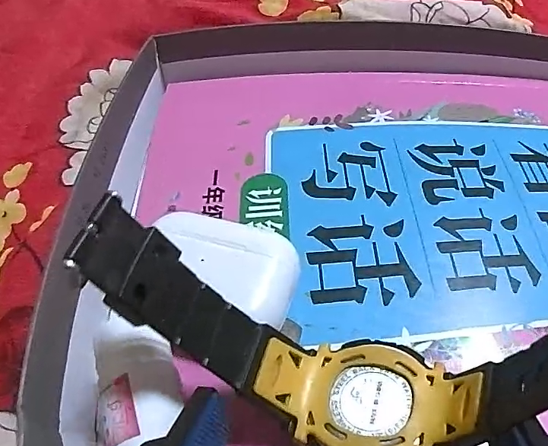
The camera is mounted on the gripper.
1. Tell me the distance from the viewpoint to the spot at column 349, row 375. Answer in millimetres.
119 millimetres, roughly.
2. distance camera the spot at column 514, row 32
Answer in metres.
It's roughly 0.230 metres from the lens.
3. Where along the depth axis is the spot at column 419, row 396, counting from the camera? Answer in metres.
It's 0.110 metres away.
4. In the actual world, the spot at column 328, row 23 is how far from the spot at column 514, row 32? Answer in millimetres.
approx 109 millimetres
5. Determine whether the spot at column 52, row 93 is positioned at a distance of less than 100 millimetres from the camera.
no
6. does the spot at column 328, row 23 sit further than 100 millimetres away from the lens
yes
